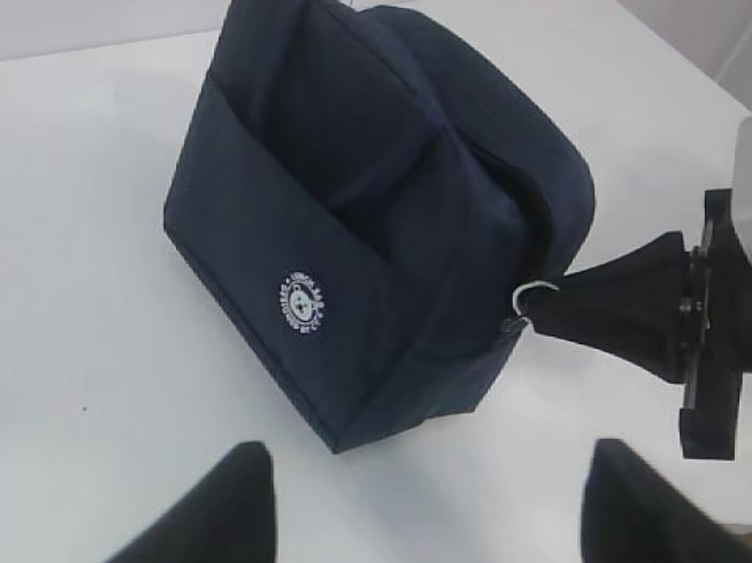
Q1. How far forward is the bag @ x=368, y=224, measured from the fingertips along where the gripper points?
A1. 27.4 cm or so.

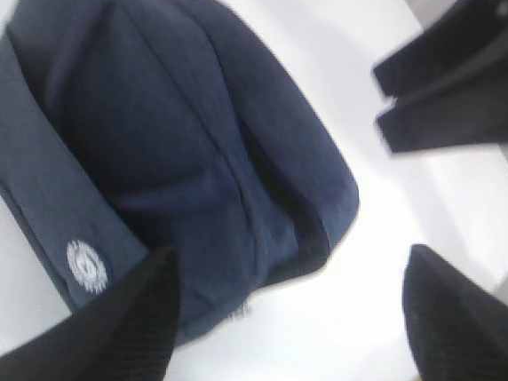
Q2. How far forward is the round white logo, measured from the fingertips along where the gripper points?
A2. 12.2 cm or so.

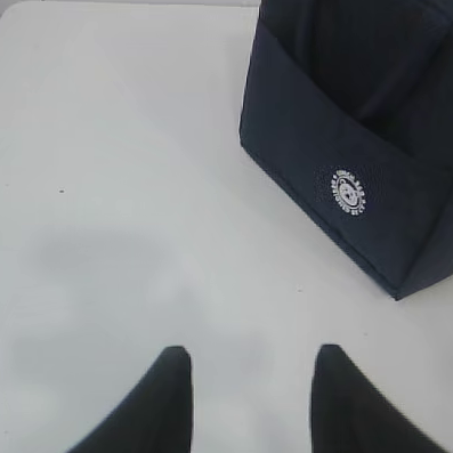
Q3. How far forward is the lunch bag @ x=412, y=110, measured from the fingertips along where the gripper points?
A3. 23.0 cm or so.

